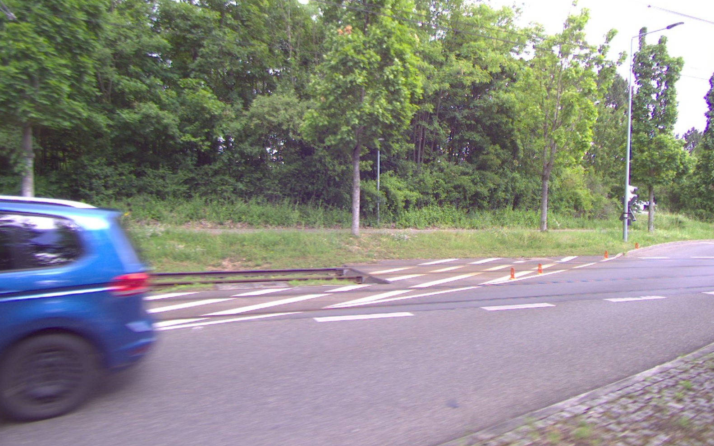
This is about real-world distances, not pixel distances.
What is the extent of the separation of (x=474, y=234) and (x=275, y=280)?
1068cm

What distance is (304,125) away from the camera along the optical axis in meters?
15.6

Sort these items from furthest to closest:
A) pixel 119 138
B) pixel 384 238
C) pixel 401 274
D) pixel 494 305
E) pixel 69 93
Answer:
pixel 119 138 > pixel 384 238 > pixel 69 93 > pixel 401 274 > pixel 494 305

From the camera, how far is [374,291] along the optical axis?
880 cm

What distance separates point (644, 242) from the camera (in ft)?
72.8

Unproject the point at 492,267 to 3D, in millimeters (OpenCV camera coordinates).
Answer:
(3843, 1214, 12531)

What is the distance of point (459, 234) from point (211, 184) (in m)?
10.8

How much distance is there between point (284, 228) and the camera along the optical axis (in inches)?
616

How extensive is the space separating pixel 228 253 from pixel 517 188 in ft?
83.0

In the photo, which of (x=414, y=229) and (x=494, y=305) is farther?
(x=414, y=229)

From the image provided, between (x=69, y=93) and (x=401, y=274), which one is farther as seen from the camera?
(x=69, y=93)

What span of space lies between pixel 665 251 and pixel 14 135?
24.9 m

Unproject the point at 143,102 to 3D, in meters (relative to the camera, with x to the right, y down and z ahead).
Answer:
(-8.11, -4.42, 16.84)

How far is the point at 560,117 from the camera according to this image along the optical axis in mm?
18970

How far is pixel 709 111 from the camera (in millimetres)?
33221

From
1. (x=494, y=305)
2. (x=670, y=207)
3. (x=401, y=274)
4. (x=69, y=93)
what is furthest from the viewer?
(x=670, y=207)

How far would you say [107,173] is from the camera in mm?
17434

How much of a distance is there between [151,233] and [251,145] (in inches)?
599

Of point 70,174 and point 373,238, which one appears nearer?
point 373,238

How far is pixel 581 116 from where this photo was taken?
1909 cm

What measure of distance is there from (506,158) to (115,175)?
20.9 metres

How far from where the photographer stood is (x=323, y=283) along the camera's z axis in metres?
9.37

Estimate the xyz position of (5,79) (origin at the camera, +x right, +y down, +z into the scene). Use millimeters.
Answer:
(-8431, -3309, 10622)
